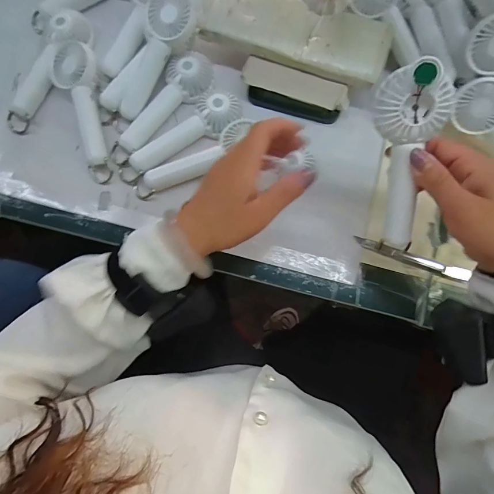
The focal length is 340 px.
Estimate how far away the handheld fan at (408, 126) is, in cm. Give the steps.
Opposite edges: (441, 62), (383, 240)
True span parallel to the image plane ≈ 15.7 cm
Apparent span = √((441 − 383)² + (240 − 62)²) = 187 px
Depth = focal length × true span ÷ apparent span = 340 × 15.7 ÷ 187 = 28.5 cm
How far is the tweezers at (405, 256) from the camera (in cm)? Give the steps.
Opposite edges: (356, 241), (470, 278)
True span parallel to the image plane ≈ 13.7 cm
Apparent span = √((470 − 356)² + (278 − 241)²) = 120 px
Depth = focal length × true span ÷ apparent span = 340 × 13.7 ÷ 120 = 38.8 cm
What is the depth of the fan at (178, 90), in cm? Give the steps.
Opposite edges: (206, 57), (119, 145)
True span parallel to the image plane ≈ 14.9 cm
Apparent span = √((206 − 119)² + (145 − 57)²) = 124 px
Depth = focal length × true span ÷ apparent span = 340 × 14.9 ÷ 124 = 40.9 cm
